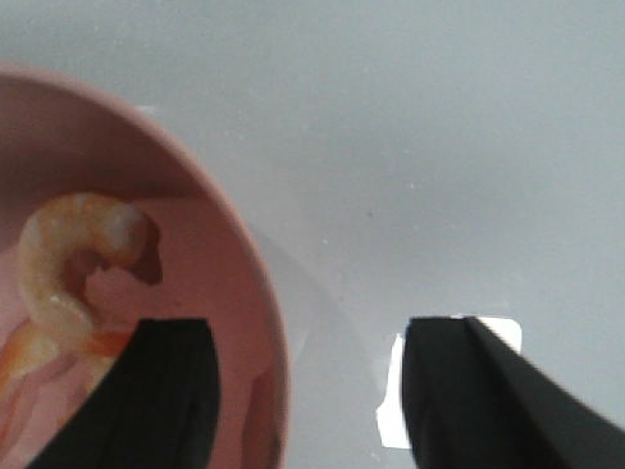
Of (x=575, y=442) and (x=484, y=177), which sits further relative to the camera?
(x=484, y=177)

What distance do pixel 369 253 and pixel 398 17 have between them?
0.239ft

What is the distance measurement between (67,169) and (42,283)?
0.118 feet

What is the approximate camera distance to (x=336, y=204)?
0.195 m

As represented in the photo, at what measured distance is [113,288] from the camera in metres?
0.184

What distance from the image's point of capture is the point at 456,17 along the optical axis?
190mm

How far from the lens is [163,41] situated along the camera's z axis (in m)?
0.191

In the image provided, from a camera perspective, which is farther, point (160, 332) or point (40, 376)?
point (40, 376)

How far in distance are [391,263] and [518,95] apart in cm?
6.4

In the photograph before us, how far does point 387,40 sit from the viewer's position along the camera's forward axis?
191 millimetres

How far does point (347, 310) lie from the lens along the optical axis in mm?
199

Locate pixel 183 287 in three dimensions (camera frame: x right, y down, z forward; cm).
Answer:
(-3.7, 1.5, 17.9)

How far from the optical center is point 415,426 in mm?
106

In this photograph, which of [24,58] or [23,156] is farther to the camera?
[24,58]

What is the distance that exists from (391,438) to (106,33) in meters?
0.154

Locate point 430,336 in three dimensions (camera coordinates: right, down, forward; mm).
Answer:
(20, 17, 107)

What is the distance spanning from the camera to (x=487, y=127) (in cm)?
19.3

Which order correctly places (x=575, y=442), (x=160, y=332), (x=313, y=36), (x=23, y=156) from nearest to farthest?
(x=575, y=442)
(x=160, y=332)
(x=23, y=156)
(x=313, y=36)

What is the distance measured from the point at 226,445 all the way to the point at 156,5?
0.129 m

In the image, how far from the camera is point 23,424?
0.637 ft

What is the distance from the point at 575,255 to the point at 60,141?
0.152m

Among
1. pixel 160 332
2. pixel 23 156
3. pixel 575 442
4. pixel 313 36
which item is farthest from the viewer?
pixel 313 36

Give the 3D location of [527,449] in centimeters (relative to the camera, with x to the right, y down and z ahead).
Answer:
(2.7, 2.6, 8.2)
